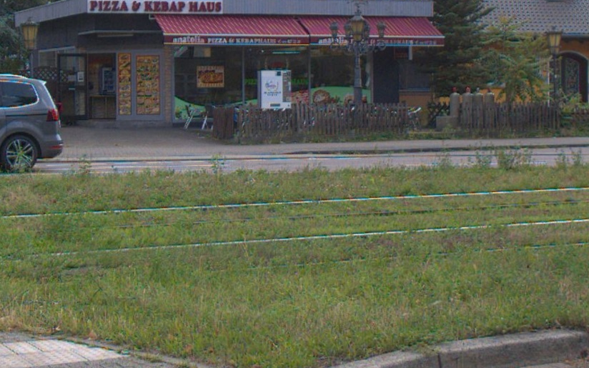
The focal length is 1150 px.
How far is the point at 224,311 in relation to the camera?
695 centimetres

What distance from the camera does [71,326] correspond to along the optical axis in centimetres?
680

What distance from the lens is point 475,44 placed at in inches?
1498

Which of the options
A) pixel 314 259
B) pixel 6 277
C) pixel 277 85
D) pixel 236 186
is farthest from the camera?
pixel 277 85

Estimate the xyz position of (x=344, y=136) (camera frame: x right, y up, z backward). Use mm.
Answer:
(1398, 1315, -33379)

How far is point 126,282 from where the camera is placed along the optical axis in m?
8.17

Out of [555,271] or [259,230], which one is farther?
[259,230]

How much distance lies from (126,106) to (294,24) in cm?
601

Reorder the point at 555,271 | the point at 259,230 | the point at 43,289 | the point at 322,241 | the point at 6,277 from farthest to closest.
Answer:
the point at 259,230 > the point at 322,241 > the point at 555,271 > the point at 6,277 > the point at 43,289

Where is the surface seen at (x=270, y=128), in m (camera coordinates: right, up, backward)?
(-0.68, 1.49, -32.46)

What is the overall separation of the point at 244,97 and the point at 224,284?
97.0 feet

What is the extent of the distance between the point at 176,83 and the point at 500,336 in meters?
38.9

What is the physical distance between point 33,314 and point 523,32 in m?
32.3

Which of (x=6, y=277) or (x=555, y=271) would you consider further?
(x=555, y=271)

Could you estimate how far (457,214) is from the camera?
1349 centimetres

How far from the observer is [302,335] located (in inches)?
253

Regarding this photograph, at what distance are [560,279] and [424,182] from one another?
349 inches

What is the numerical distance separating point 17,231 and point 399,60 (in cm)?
2922

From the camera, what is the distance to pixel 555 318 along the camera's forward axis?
22.1 feet

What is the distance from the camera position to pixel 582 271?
27.9 ft

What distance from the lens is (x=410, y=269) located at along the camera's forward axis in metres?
8.87

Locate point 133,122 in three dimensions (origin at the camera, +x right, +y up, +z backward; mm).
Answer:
(-5052, 1830, -36061)
